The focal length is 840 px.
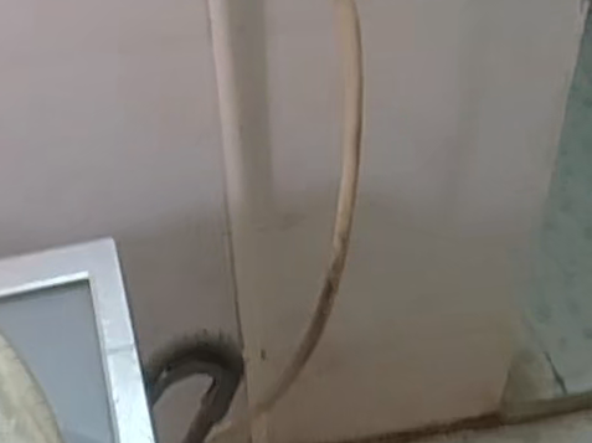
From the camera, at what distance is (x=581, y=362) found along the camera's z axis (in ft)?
5.664

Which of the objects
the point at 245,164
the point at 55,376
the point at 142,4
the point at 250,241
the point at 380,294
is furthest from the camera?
the point at 380,294

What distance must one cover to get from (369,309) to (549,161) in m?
0.347

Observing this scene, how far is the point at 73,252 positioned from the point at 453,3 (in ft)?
1.881

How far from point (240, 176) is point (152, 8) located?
24.2 cm

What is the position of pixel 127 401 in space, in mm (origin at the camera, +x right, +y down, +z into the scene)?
(-127, 135, 633)

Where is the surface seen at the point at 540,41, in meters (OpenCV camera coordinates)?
(0.309, -0.228, 1.061)

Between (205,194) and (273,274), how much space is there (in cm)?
17.9

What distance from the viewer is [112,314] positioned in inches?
26.99

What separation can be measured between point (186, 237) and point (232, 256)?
6.9cm

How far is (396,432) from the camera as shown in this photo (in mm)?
1576

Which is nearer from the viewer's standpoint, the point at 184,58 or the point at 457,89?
the point at 184,58

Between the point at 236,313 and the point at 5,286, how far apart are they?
54.8 centimetres

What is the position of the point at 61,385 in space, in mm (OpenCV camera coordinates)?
(-206, 144, 739)

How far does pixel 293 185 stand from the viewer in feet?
3.570

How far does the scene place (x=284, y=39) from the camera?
96.4 centimetres

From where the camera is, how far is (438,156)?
115.6cm

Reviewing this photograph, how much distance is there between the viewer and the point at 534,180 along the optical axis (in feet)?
3.883

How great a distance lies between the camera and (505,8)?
1036 mm

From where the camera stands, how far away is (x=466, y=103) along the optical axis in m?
1.117

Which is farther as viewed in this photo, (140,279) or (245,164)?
(140,279)

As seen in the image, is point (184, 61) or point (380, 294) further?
point (380, 294)

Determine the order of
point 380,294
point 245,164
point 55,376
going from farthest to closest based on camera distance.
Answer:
1. point 380,294
2. point 245,164
3. point 55,376
